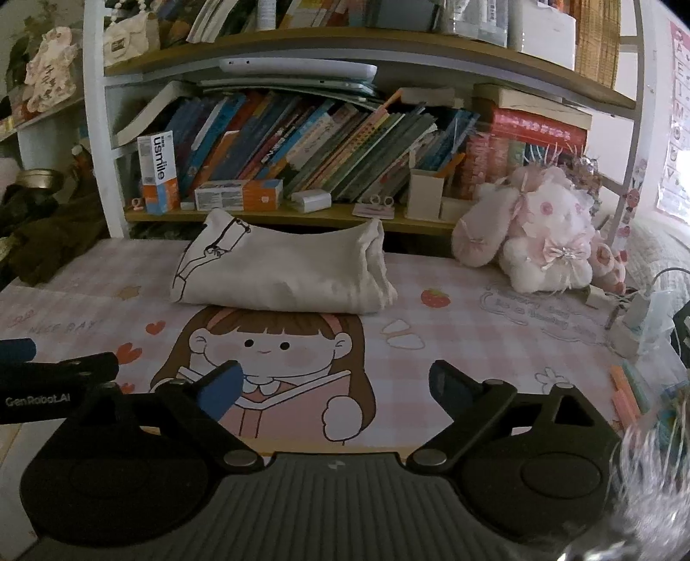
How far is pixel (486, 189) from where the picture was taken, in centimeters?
About 42.3 centimeters from the camera.

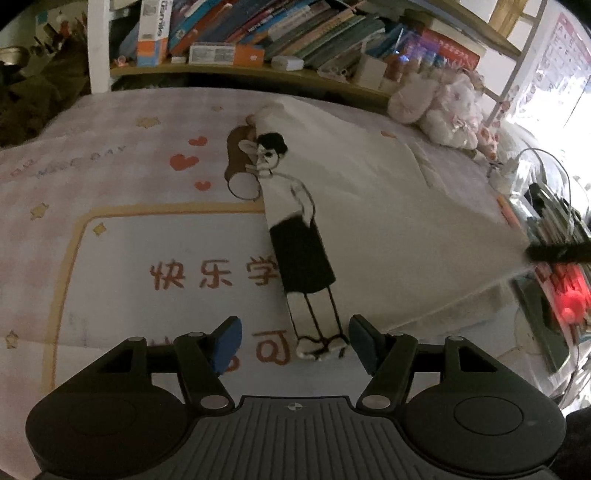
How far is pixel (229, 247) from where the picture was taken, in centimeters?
About 21.9 centimeters from the camera.

